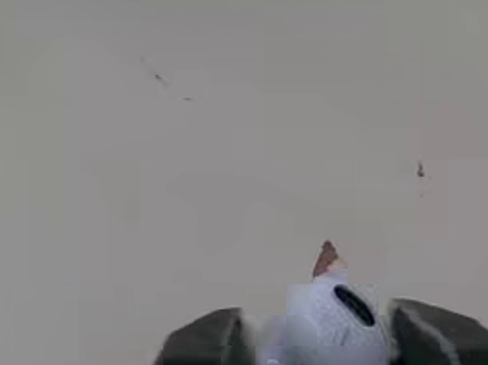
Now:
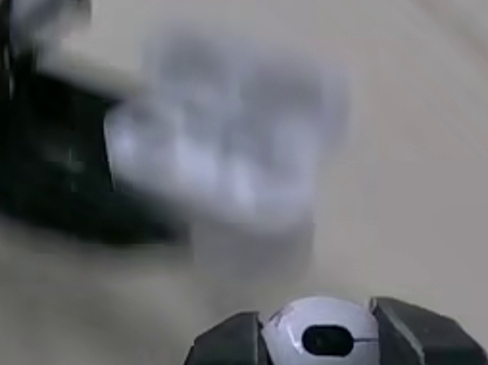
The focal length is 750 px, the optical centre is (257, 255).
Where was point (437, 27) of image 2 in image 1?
out of view
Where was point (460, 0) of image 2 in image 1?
out of view
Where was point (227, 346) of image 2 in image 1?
on the gripper
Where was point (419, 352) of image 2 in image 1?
on the gripper
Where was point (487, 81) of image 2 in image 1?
out of view
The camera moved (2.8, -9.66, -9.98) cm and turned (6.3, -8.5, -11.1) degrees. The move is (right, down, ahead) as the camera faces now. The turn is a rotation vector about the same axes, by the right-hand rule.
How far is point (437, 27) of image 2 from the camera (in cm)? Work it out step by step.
Match in image 1: out of view, so can't triangulate
Estimated depth: about 37.0 cm
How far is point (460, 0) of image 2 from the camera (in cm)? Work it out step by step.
Match in image 1: out of view, so can't triangulate
Estimated depth: about 38.6 cm
